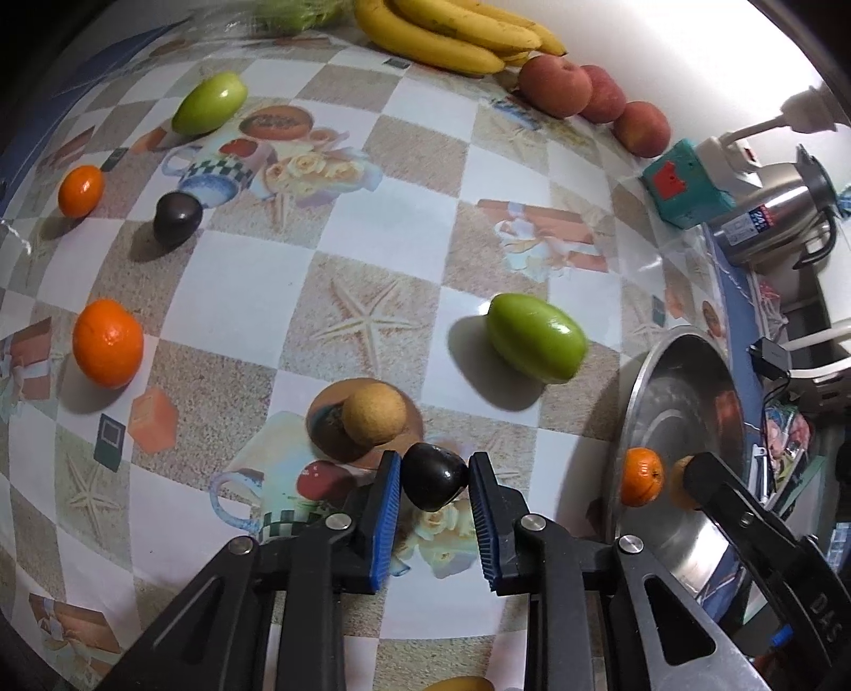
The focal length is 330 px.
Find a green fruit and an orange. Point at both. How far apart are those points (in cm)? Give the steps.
Green fruit: at (530, 332), depth ≈ 14.2 cm
Orange: at (642, 481), depth ≈ 15.5 cm
Offset in the image plane ≈ 11.4 cm
Depth offset = 15.5 - 14.2 = 1.3 cm
Distance = √(offset in the image plane² + depth offset²) = √(11.4² + 1.3²) = 11.5 cm
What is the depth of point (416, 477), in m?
0.114
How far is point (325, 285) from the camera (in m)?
0.147
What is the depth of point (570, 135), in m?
0.237
